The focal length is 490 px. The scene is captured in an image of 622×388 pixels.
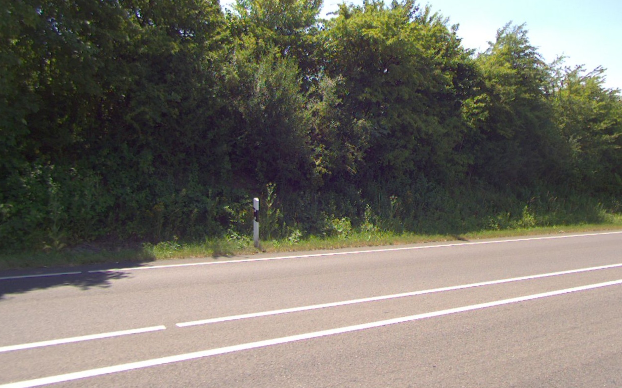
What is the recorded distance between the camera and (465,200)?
1850cm

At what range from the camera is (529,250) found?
10769 millimetres

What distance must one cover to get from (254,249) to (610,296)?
254 inches

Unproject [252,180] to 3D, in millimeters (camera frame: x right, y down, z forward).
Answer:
(-1795, -392, 14975)

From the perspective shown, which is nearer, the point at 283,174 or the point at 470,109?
the point at 283,174

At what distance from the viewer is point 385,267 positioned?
839 centimetres

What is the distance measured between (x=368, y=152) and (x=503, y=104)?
7046 mm

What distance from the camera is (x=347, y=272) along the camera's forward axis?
7.85 meters

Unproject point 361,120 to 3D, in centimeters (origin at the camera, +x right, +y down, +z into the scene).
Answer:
(159, -222, 1525)

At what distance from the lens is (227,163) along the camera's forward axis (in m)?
14.7

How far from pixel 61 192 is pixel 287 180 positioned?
259 inches

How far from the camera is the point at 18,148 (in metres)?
12.5

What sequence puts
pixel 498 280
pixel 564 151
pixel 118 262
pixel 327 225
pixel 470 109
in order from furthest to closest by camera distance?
pixel 564 151, pixel 470 109, pixel 327 225, pixel 118 262, pixel 498 280

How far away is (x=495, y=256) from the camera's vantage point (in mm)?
9727

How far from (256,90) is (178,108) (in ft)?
7.40

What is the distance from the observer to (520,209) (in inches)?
762

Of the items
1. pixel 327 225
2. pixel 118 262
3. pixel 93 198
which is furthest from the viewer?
pixel 327 225

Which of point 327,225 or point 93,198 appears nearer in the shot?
point 93,198

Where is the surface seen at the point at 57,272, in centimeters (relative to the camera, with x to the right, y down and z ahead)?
(-390, 115, 762)

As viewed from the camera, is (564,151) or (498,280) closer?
(498,280)

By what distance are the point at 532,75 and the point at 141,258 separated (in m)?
19.6

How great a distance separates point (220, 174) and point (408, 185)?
6.63 metres

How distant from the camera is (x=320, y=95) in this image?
59.8ft
